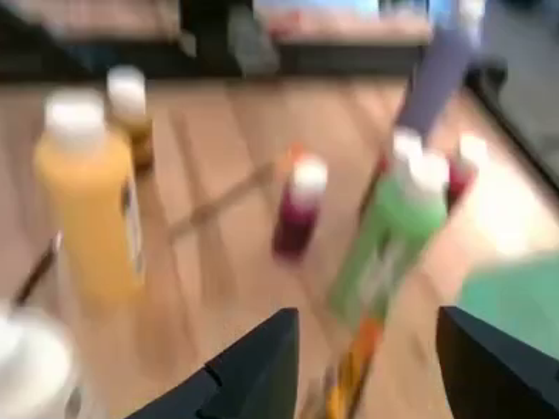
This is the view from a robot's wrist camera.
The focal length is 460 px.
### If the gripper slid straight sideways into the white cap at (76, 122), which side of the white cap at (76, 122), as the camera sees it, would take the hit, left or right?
Right

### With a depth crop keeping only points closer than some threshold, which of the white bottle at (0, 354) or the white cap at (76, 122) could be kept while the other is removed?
The white bottle

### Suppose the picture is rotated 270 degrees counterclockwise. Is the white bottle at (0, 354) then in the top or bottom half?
Top

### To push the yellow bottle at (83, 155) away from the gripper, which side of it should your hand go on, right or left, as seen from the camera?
Right

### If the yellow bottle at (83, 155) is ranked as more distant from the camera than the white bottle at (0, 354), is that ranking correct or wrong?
Correct

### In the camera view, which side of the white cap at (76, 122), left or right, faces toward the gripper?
Right

